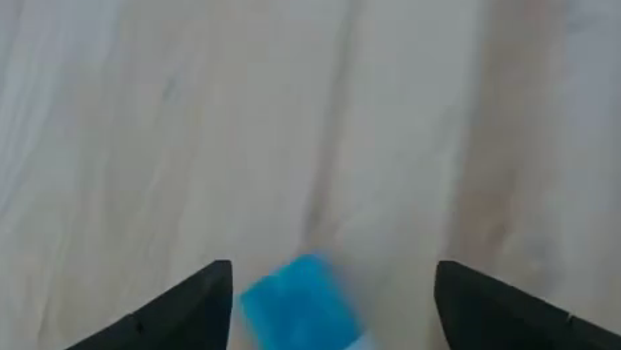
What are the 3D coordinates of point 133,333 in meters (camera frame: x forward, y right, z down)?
(0.066, -0.028, 0.025)

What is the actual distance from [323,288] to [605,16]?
4.75 inches

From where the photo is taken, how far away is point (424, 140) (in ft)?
0.466

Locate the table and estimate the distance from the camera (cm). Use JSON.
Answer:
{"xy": [130, 115], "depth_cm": 16.3}

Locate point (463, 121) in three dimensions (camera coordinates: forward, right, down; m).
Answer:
(0.141, 0.049, -0.017)

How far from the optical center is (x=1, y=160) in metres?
0.171

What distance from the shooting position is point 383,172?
0.468ft

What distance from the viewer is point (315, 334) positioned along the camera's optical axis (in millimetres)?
109

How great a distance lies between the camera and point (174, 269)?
5.90 inches

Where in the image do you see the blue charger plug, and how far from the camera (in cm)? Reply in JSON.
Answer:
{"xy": [303, 325], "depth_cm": 11.0}

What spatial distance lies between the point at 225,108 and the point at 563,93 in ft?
0.363

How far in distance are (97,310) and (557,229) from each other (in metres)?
0.158

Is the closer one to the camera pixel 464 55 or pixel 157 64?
pixel 464 55

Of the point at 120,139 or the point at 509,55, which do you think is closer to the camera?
the point at 509,55

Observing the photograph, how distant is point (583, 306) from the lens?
0.126 meters

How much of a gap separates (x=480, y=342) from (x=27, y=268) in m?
0.163

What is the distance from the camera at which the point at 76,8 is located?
0.176 m

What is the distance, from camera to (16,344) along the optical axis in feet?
0.513
